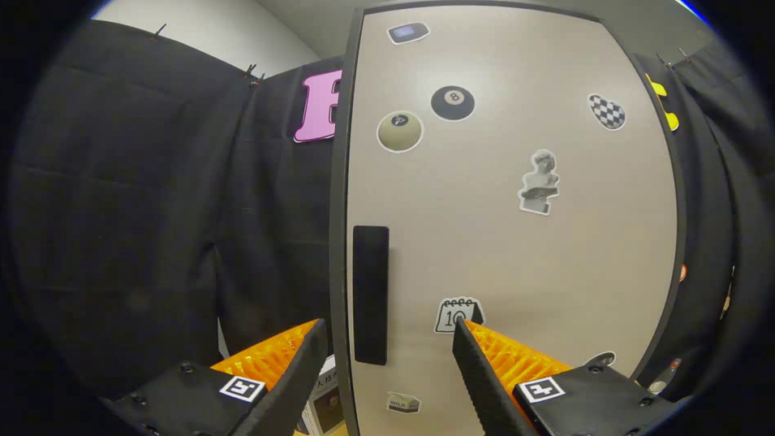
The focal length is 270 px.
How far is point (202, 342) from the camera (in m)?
0.71
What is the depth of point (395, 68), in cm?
24.7
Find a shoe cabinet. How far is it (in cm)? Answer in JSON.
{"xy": [346, 159], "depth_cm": 25.3}
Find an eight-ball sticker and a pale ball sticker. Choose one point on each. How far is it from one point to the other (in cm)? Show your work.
Eight-ball sticker: at (452, 103), depth ≈ 23.0 cm
Pale ball sticker: at (400, 131), depth ≈ 24.1 cm
Gap across the image ≈ 5.9 cm
Depth gap = 24.1 - 23.0 = 1.1 cm
Straight-line distance = sqrt(gap across the image^2 + depth gap^2) = sqrt(5.9^2 + 1.1^2) = 6.0 cm
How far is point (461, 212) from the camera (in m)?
0.23
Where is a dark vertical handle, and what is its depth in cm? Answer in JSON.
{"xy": [370, 294], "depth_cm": 22.8}
